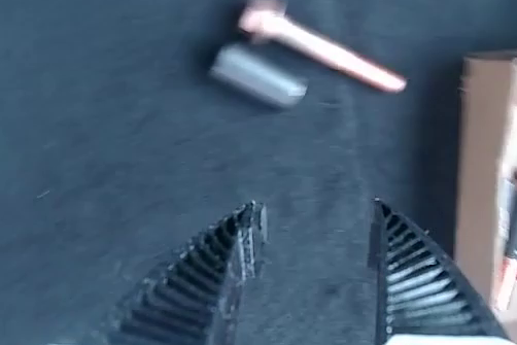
At its longest, the dark sleeve at (x=259, y=74) measures roughly 40 millimetres.
The true width of the dark sleeve at (x=259, y=74) is 18 millimetres.
Seen from the camera, the dark sleeve at (x=259, y=74) lies at a depth of 195 millimetres.
